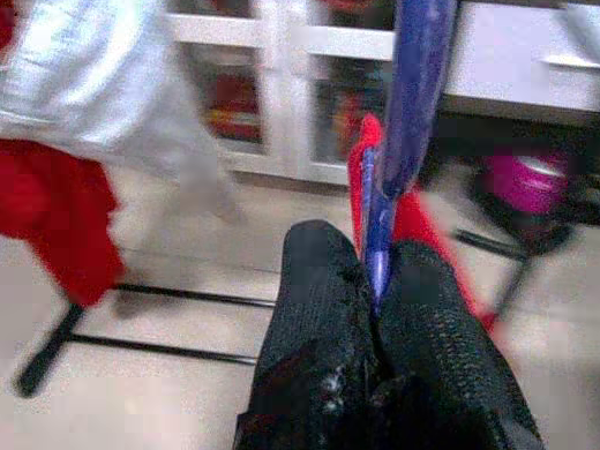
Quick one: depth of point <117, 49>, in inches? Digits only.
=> 16.8
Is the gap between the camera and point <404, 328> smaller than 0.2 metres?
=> Yes.
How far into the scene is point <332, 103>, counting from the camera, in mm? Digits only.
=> 1034
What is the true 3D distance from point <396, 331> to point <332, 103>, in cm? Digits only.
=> 101.3
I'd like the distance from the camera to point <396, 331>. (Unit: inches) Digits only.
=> 2.6
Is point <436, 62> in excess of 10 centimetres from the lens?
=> No.
